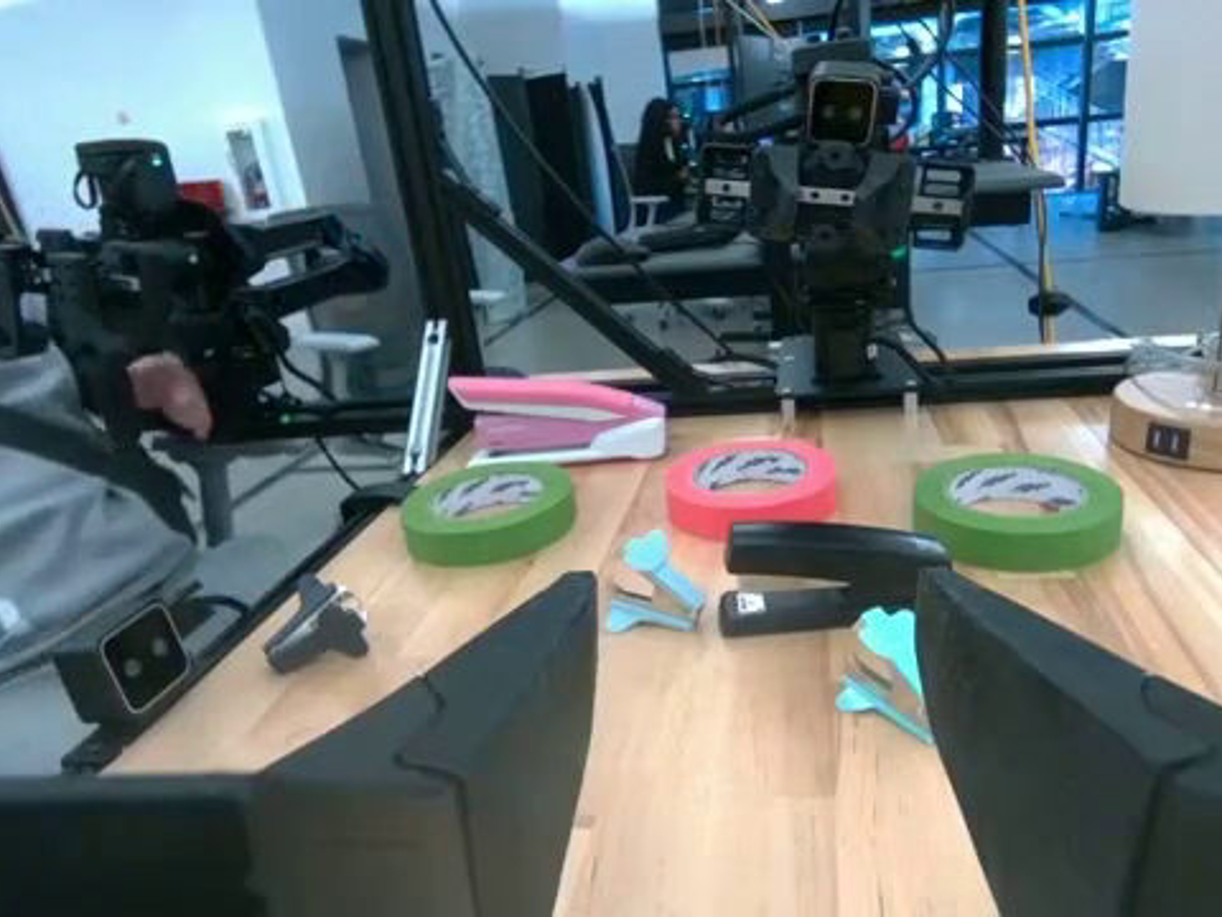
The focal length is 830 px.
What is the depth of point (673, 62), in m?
3.999
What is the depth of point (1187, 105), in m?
0.495
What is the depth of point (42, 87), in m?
3.670
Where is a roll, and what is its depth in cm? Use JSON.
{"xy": [1062, 538], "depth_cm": 45.1}
